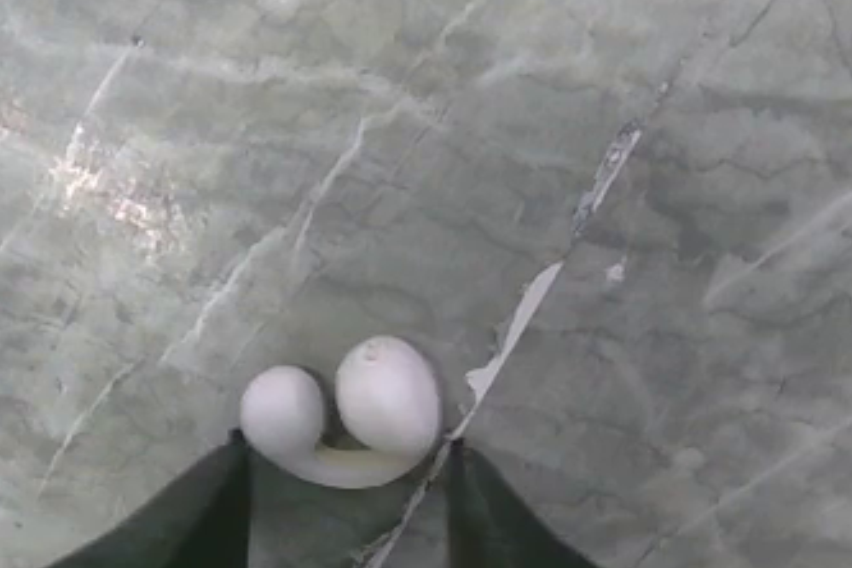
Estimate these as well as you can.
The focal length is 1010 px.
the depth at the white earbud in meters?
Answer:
roughly 0.145 m
